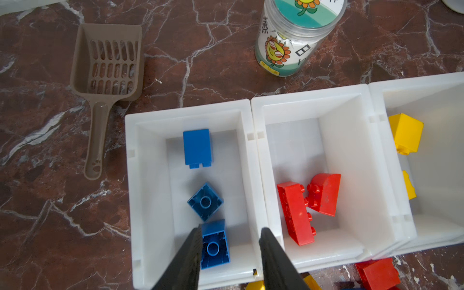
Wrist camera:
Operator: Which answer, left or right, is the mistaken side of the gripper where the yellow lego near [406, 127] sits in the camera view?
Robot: Left
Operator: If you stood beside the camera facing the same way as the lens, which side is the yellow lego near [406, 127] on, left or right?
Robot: Right
